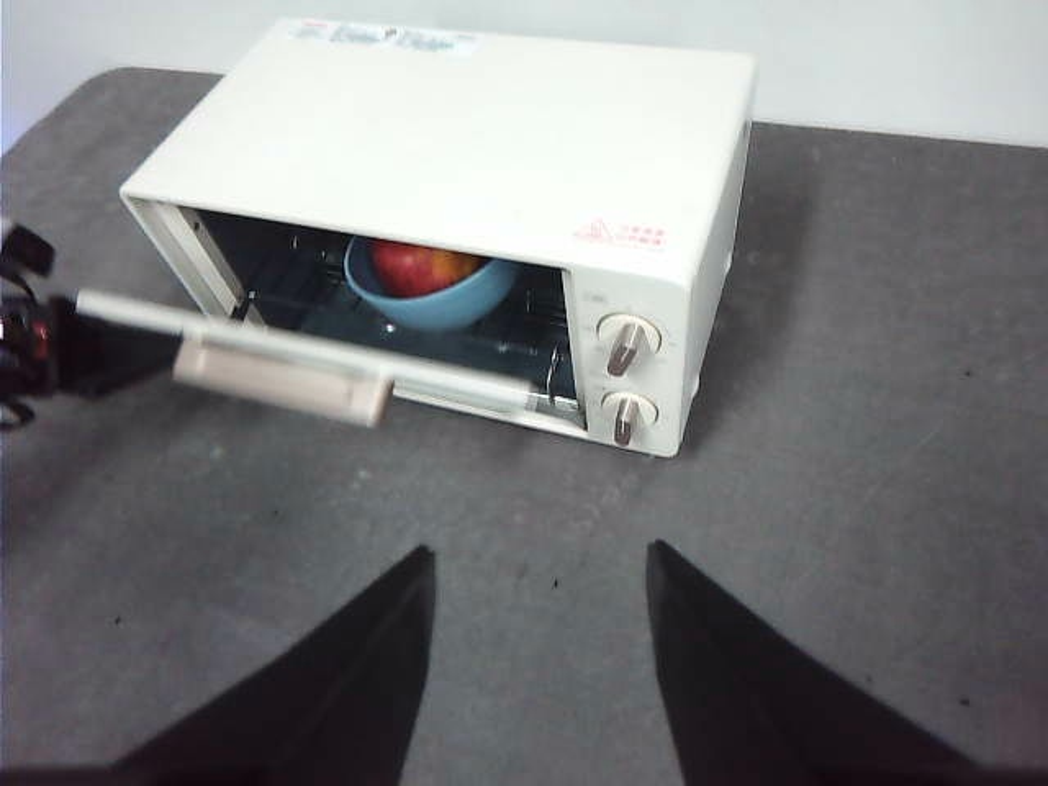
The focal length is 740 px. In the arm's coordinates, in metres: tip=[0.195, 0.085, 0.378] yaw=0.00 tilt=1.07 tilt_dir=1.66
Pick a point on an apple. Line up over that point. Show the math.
Apple: at (423, 264)
Where the gripper would land: below the image
Gap right in the image ≈ -0.100 m
Gap up in the image ≈ 0.293 m
Image right, in the arm's axes = (cos(yaw), sin(yaw)) = (cos(0.00), sin(0.00)) = (1.000, 0.000)
Image up, in the arm's axes = (-sin(yaw), cos(yaw)) = (0.000, 1.000)
Move = gap right × image right + gap up × image up = -0.100 × (1.000, 0.000) + 0.293 × (0.000, 1.000) = (-0.100, 0.293) m
New position = tip + move = (0.195, 0.085) + (-0.100, 0.293) = (0.095, 0.378) m
Length of the move = √((-0.100)² + 0.293²) = 0.310 m
Lined up before moving (within 0.02 m)? 0.310 ≥ 0.02, so no
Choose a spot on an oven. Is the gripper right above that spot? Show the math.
Oven: at (460, 133)
Where the gripper would land: below the image
Gap right in the image ≈ -0.069 m
Gap up in the image ≈ 0.352 m
Image right, in the arm's axes = (cos(yaw), sin(yaw)) = (cos(0.00), sin(0.00)) = (1.000, 0.000)
Image up, in the arm's axes = (-sin(yaw), cos(yaw)) = (0.000, 1.000)
Move = gap right × image right + gap up × image up = -0.069 × (1.000, 0.000) + 0.352 × (0.000, 1.000) = (-0.069, 0.352) m
New position = tip + move = (0.195, 0.085) + (-0.069, 0.352) = (0.126, 0.437) m
Length of the move = √((-0.069)² + 0.352²) = 0.359 m
Lined up (within 0.02 m)? 0.359 ≥ 0.02, so no
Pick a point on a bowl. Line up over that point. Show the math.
Bowl: at (429, 302)
Where the gripper would land: below the image
Gap right in the image ≈ -0.099 m
Gap up in the image ≈ 0.278 m
Image right, in the arm's axes = (cos(yaw), sin(yaw)) = (cos(0.00), sin(0.00)) = (1.000, 0.000)
Image up, in the arm's axes = (-sin(yaw), cos(yaw)) = (0.000, 1.000)
Move = gap right × image right + gap up × image up = -0.099 × (1.000, 0.000) + 0.278 × (0.000, 1.000) = (-0.099, 0.278) m
New position = tip + move = (0.195, 0.085) + (-0.099, 0.278) = (0.096, 0.363) m
Length of the move = √((-0.099)² + 0.278²) = 0.295 m
Lined up before moving (within 0.02 m)? 0.295 ≥ 0.02, so no
